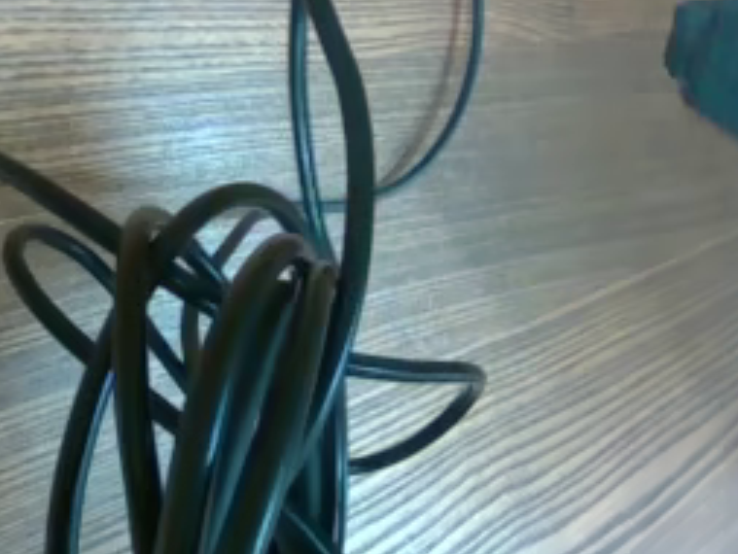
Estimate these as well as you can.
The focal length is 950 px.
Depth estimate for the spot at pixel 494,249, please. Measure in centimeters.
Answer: about 41.3 centimeters
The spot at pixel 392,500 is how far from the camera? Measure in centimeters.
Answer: about 36.4 centimeters
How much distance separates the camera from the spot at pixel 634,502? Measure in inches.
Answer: about 20.9 inches
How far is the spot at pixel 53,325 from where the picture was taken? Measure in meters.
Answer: about 0.241 meters
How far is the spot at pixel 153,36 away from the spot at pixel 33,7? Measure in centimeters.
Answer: about 4.0 centimeters
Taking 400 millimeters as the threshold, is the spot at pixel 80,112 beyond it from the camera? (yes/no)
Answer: no
